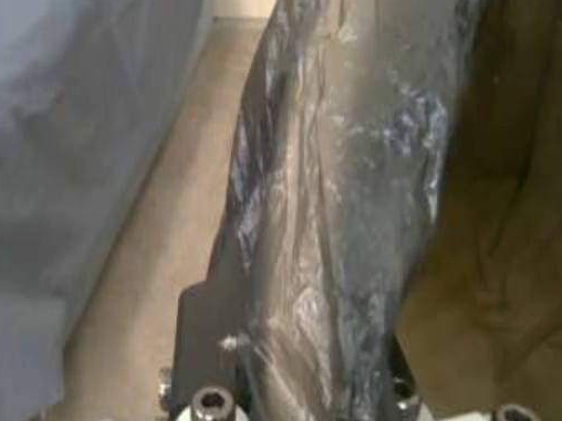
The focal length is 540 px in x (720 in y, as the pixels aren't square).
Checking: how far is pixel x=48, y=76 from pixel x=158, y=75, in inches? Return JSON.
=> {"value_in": 9.1}
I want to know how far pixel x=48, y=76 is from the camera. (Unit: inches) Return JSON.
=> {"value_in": 18.6}
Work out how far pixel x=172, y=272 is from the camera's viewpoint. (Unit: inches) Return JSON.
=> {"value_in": 27.0}
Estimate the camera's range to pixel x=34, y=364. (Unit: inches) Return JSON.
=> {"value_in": 16.2}
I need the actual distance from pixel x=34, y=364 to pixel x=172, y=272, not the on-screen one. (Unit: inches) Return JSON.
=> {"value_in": 11.1}
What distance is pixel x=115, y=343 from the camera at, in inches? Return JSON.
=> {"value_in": 24.5}
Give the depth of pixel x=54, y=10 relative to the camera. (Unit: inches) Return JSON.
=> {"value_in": 19.6}
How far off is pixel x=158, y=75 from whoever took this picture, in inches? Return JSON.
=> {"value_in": 27.4}
